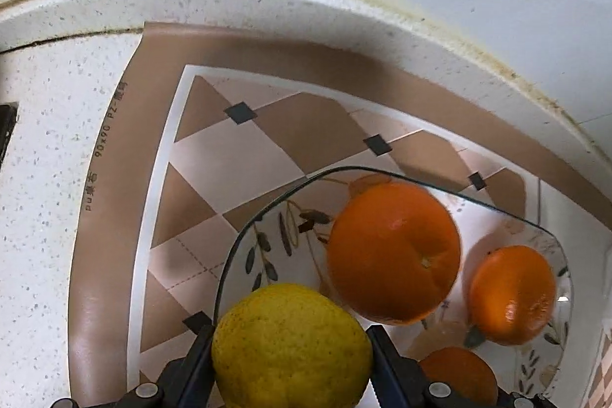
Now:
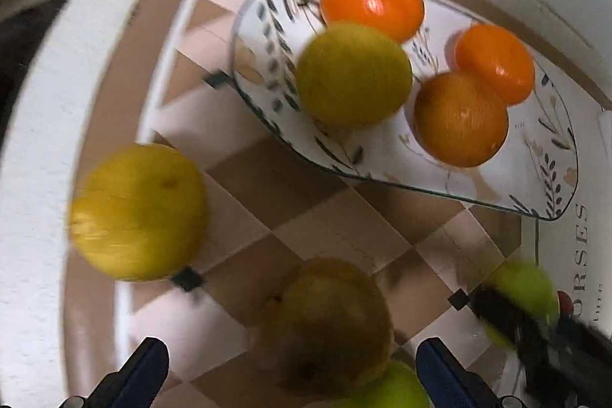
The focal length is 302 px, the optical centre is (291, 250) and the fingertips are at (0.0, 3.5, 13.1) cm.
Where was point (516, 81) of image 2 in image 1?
[526, 326]
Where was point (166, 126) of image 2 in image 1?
[152, 375]
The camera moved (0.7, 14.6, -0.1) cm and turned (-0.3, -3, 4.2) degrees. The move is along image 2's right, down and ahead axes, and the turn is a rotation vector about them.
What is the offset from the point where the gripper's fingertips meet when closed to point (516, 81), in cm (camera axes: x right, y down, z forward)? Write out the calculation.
In image 1: (526, 326)
Lens distortion: too large to triangulate
Estimated depth ≈ 13.0 cm
Right of the camera ≈ 14.4 cm
Down from the camera ≈ -10.8 cm
From the fingertips = (right, down, depth) - fingertips = (14.4, -10.8, 13.0) - (0.0, 3.5, 13.1) = (14.4, -14.3, -0.1) cm
Is that point where the fingertips would close? no
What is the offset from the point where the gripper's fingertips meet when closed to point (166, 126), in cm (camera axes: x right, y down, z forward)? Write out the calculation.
In image 1: (152, 375)
Lens distortion: too large to triangulate
Estimated depth ≈ 15.4 cm
Right of the camera ≈ -7.3 cm
Down from the camera ≈ -7.2 cm
From the fingertips = (right, down, depth) - fingertips = (-7.3, -7.2, 15.4) - (0.0, 3.5, 13.1) = (-7.3, -10.7, 2.3) cm
Is that point where the fingertips would close? no
